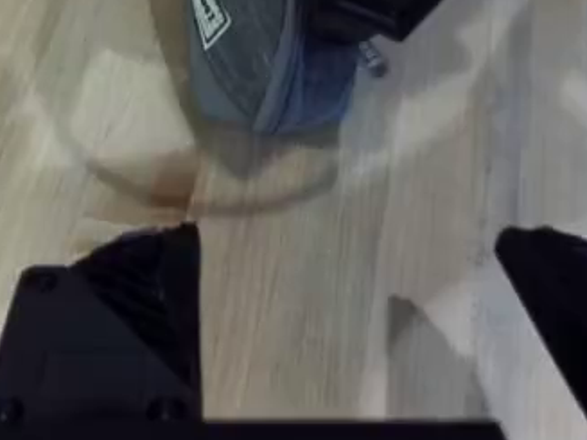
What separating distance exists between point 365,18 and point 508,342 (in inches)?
6.55

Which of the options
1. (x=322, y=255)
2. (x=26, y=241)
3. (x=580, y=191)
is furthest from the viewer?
(x=580, y=191)

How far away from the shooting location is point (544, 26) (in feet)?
1.272

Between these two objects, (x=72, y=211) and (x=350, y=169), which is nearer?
(x=72, y=211)

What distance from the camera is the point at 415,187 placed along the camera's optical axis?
33.1 centimetres

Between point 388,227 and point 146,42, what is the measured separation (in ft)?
0.505

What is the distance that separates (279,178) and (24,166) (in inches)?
4.76

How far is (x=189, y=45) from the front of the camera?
315 millimetres

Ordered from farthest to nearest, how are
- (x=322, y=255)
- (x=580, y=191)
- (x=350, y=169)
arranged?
(x=580, y=191) > (x=350, y=169) > (x=322, y=255)

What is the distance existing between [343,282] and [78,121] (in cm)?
14.7

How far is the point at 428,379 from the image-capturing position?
0.975 ft

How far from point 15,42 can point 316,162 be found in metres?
0.164

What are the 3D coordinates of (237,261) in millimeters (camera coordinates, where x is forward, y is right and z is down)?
(297, -26, 19)

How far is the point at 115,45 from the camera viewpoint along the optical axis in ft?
1.065

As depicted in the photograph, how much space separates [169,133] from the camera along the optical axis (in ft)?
1.026

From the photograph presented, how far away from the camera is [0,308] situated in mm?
266

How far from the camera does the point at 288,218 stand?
31.1 centimetres

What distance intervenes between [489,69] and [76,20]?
0.222 m

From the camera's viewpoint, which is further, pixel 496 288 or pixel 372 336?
pixel 496 288

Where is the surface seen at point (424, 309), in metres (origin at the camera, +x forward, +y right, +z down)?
(0.309, 0.058, 0.040)

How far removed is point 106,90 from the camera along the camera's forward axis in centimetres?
31.4

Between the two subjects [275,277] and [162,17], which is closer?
[275,277]

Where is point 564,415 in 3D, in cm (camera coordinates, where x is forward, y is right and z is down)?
(30.5, 11.5, 8.4)
